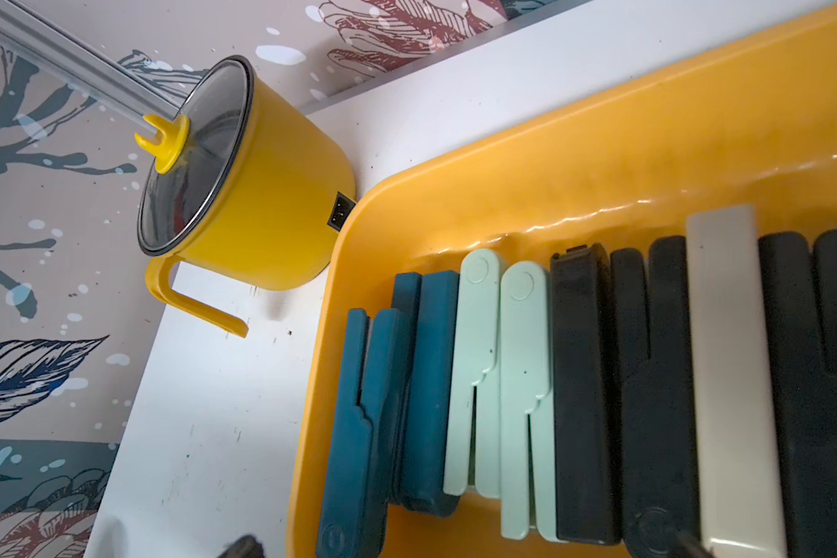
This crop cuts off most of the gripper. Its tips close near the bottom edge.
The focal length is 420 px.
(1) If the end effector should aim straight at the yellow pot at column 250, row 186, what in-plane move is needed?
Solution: 6.5 inches left, then 1.1 inches up
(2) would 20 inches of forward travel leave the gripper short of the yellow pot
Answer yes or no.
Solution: no
